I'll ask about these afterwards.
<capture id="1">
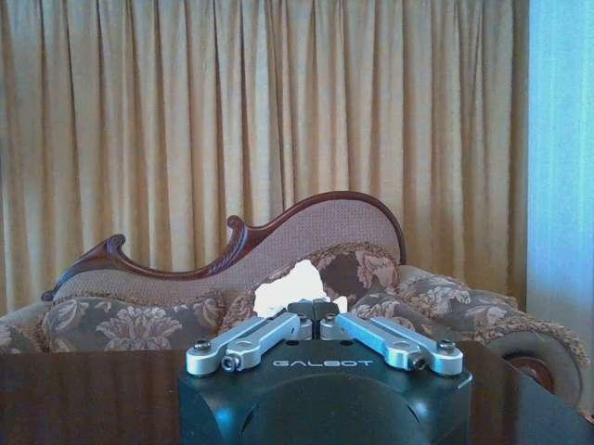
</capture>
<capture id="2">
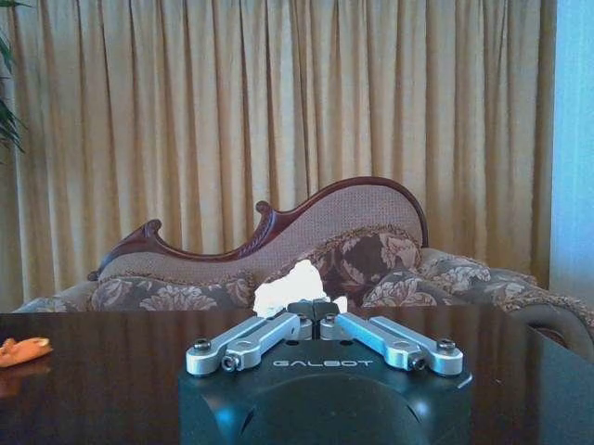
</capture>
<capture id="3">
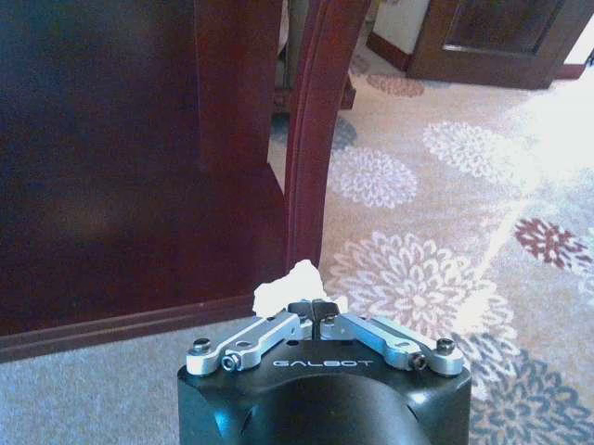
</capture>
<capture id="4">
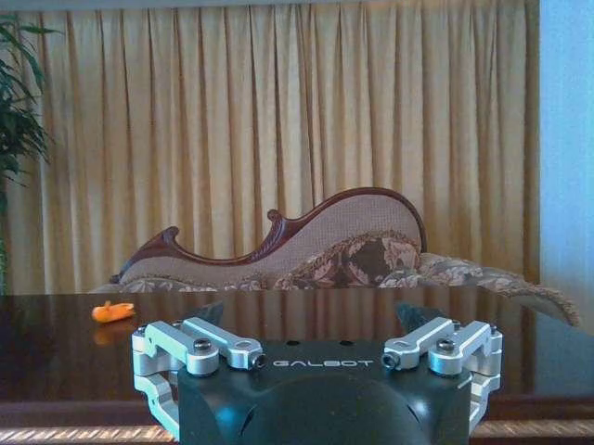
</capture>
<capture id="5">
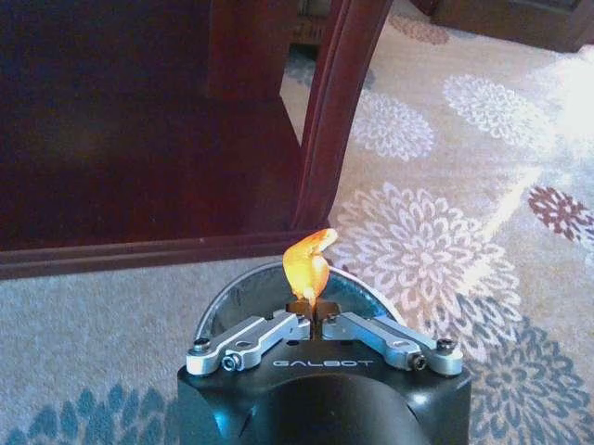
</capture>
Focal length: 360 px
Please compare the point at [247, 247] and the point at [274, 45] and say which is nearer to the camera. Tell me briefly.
The point at [247, 247] is closer to the camera.
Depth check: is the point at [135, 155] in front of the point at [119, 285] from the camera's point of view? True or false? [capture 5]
False
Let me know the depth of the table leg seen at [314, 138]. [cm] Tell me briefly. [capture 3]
The table leg seen at [314, 138] sits about 58 cm away.
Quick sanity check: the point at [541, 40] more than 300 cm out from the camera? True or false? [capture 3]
False
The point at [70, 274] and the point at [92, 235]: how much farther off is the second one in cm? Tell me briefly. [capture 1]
Roughly 53 cm.
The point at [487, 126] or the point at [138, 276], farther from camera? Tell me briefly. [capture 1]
The point at [487, 126] is further away.
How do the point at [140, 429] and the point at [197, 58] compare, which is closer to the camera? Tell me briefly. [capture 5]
The nearer one is the point at [140, 429].
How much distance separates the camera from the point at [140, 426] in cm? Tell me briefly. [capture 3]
Close to 59 cm.
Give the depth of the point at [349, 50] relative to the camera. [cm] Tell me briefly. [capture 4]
Close to 246 cm.
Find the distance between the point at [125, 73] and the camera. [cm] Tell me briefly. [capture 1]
Looks like 215 cm.
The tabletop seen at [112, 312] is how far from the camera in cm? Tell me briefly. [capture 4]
I'd estimate 60 cm.
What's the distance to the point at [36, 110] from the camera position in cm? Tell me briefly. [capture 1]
I'd say 214 cm.
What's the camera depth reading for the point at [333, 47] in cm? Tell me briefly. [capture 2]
Close to 227 cm.
